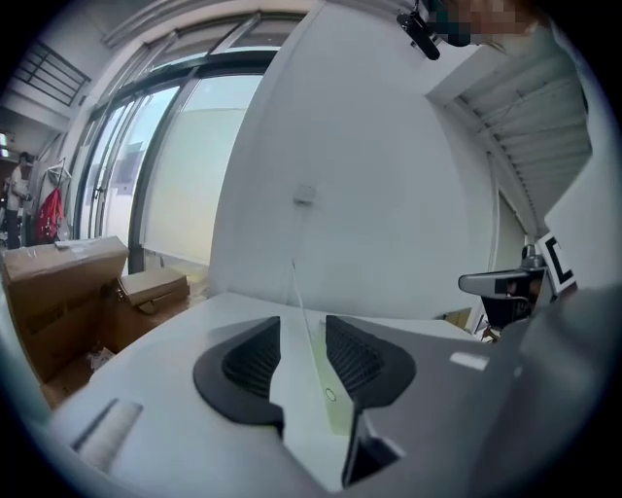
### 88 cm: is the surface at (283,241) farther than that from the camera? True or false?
false

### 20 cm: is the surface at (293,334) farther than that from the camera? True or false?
true

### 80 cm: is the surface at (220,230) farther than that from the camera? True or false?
false

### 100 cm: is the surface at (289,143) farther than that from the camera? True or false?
false

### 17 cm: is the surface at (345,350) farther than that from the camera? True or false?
false

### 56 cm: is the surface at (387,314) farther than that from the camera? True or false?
true

